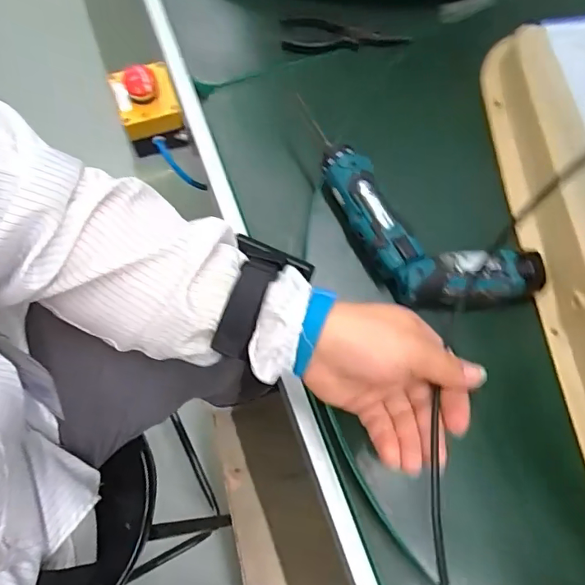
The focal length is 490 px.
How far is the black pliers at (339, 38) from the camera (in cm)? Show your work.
Edge pixels: (281, 41), (410, 41)
Actual span across the line of sight ≈ 15.8 cm
Span in pixels = 410 - 281 = 129 px
Depth = focal length × actual span / span in pixels = 490 × 15.8 / 129 = 60.0 cm
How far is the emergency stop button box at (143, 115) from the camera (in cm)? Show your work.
Edge pixels: (126, 67), (154, 154)
Actual span across the line of sight ≈ 11.5 cm
Span in pixels = √((154 - 126)² + (154 - 67)²) = 91 px
Depth = focal length × actual span / span in pixels = 490 × 11.5 / 91 = 61.9 cm
